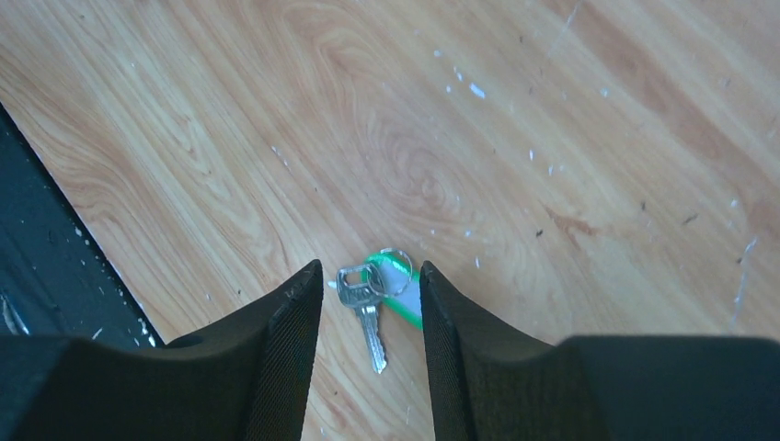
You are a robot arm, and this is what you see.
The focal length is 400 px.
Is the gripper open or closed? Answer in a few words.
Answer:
It is open
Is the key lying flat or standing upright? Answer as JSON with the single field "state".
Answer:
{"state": "lying flat"}
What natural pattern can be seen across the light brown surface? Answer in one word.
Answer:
Woodgrain
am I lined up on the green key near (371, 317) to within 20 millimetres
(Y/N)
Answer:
N
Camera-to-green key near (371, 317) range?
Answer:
189 millimetres
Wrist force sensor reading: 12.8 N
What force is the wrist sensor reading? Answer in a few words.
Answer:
12.8 N
